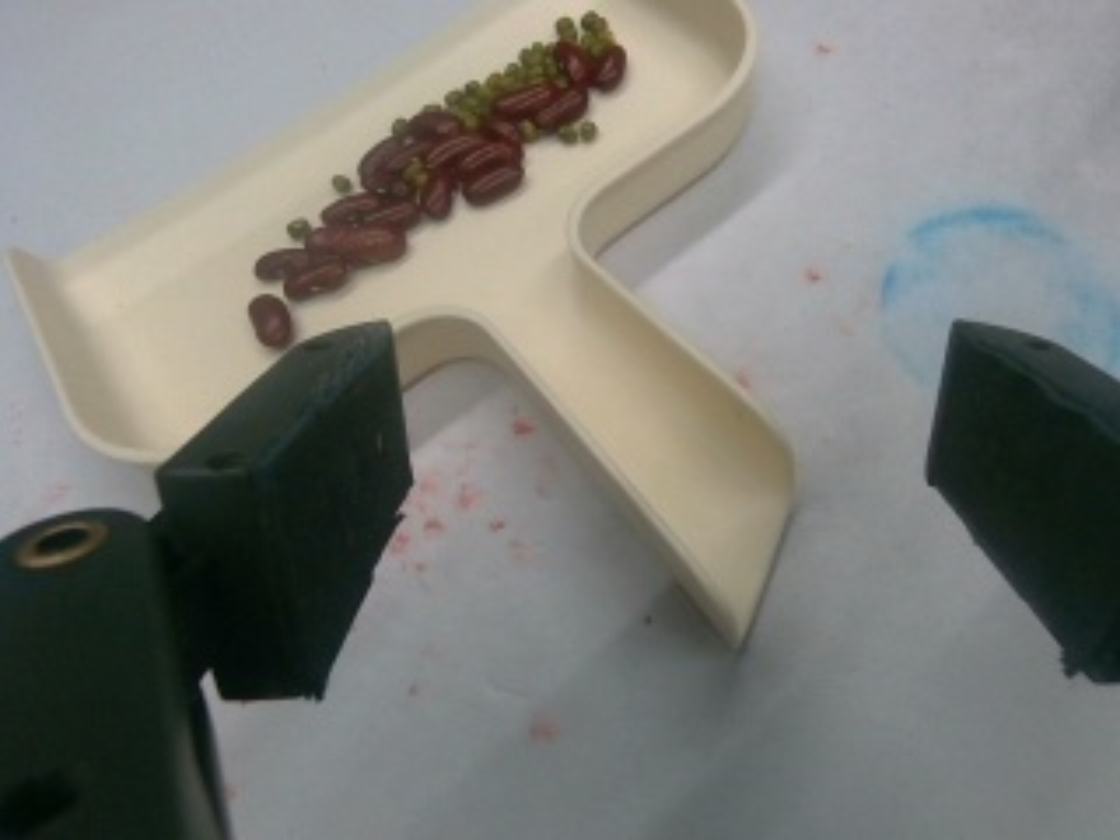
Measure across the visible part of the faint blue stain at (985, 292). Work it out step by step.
Actual size ≈ 4.2 cm
Edges: (884, 302), (1100, 281)
Apparent size = √((1100 - 884)² + (302 - 281)²) = 217 px
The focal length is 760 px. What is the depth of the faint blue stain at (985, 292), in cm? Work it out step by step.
Depth = focal length × actual size / apparent size = 760 × 4.2 / 217 = 14.7 cm
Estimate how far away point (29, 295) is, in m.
0.18
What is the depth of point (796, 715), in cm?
12.3
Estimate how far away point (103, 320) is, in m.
0.19
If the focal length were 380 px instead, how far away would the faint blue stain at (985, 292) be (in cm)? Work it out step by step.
Depth = focal length × actual size / apparent size = 380 × 4.2 / 217 = 7.4 cm
